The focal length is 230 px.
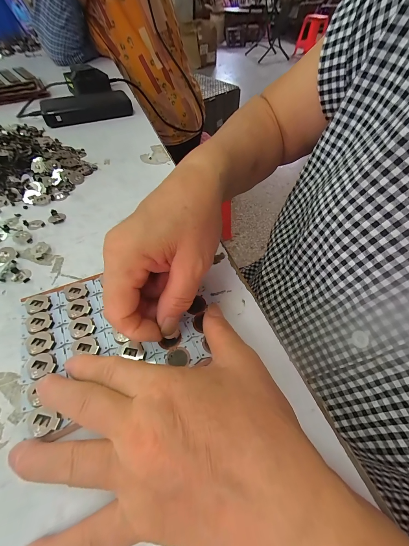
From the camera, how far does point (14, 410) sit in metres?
0.15

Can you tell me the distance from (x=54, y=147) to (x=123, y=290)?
32.2cm

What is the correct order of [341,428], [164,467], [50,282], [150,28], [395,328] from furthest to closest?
1. [150,28]
2. [50,282]
3. [341,428]
4. [395,328]
5. [164,467]

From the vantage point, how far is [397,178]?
14.7cm

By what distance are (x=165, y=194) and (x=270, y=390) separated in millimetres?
128

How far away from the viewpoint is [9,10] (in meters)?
0.71

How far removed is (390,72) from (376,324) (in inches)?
6.91

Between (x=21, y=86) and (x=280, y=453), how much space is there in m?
0.69

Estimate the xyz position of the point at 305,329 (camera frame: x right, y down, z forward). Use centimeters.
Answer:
(9.4, 5.3, 21.3)

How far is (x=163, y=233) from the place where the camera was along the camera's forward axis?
0.449 feet

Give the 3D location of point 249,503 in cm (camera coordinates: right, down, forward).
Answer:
(1.7, 8.9, 8.9)

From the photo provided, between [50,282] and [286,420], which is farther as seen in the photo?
[50,282]

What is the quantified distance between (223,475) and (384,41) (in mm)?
269

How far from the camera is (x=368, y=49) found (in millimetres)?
170

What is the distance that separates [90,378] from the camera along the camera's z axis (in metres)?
0.14

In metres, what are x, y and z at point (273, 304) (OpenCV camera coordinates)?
(0.073, 0.034, 0.243)

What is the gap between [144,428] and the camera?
4.34 inches

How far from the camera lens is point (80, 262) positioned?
0.23 metres

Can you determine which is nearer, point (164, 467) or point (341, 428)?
point (164, 467)

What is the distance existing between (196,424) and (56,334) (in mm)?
136

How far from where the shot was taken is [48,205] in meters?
0.28

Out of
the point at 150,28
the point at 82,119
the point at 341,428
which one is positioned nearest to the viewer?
the point at 341,428

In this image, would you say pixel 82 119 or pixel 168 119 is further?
pixel 168 119
